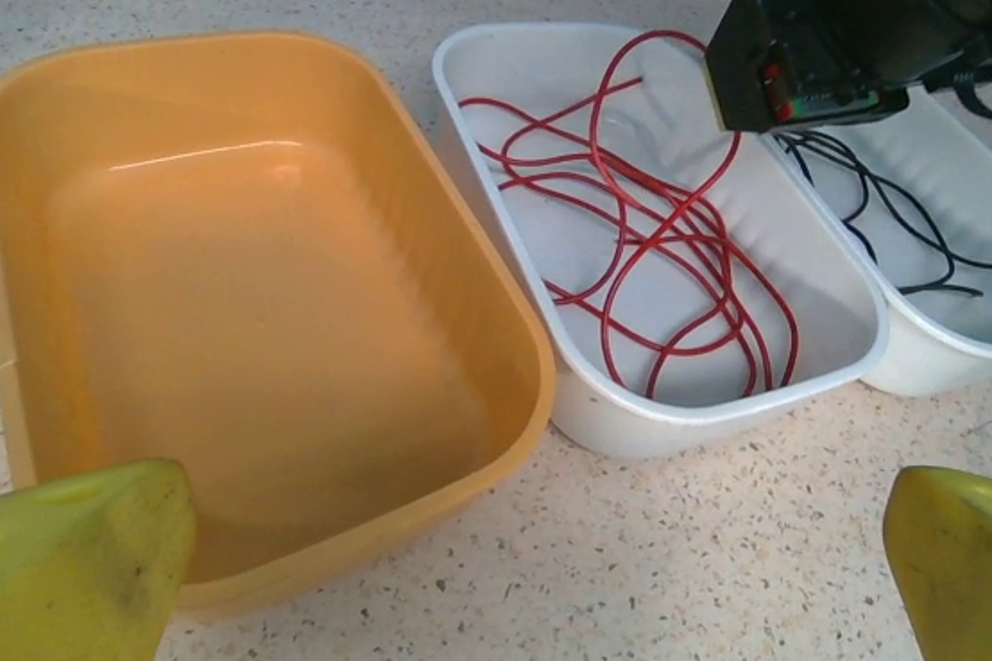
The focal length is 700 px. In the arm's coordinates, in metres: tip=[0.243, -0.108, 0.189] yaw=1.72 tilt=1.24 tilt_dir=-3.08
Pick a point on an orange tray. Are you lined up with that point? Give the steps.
Orange tray: at (248, 287)
Where the gripper would land if lowered straight down: below the picture
Gap right in the picture ≈ -0.088 m
Gap up in the picture ≈ 0.158 m
Picture right, in the arm's axes = (cos(yaw), sin(yaw)) = (cos(1.72), sin(1.72)) = (-0.149, 0.989)
Picture up, in the arm's axes = (-sin(yaw), cos(yaw)) = (-0.989, -0.149)
Move = gap right * picture right + gap up * picture up = -0.088 * (-0.149, 0.989) + 0.158 * (-0.989, -0.149) = (-0.143, -0.111) m
New position = tip + move = (0.243, -0.108) + (-0.143, -0.111) = (0.100, -0.219) m
Distance to move = sqrt((-0.143)^2 + (-0.111)^2) = 0.181 m
Lined up (within 0.02 m)? 0.181 >= 0.02, so no
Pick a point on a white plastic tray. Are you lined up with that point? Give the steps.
White plastic tray: at (948, 337)
Where the gripper would land if lowered straight down: below the picture
Gap right in the picture ≈ 0.214 m
Gap up in the picture ≈ 0.144 m
Picture right, in the arm's axes = (cos(yaw), sin(yaw)) = (cos(1.72), sin(1.72)) = (-0.149, 0.989)
Picture up, in the arm's axes = (-sin(yaw), cos(yaw)) = (-0.989, -0.149)
Move = gap right * picture right + gap up * picture up = 0.214 * (-0.149, 0.989) + 0.144 * (-0.989, -0.149) = (-0.174, 0.190) m
New position = tip + move = (0.243, -0.108) + (-0.174, 0.190) = (0.069, 0.082) m
Distance to move = sqrt((-0.174)^2 + 0.190^2) = 0.258 m
Lined up (within 0.02 m)? 0.258 >= 0.02, so no
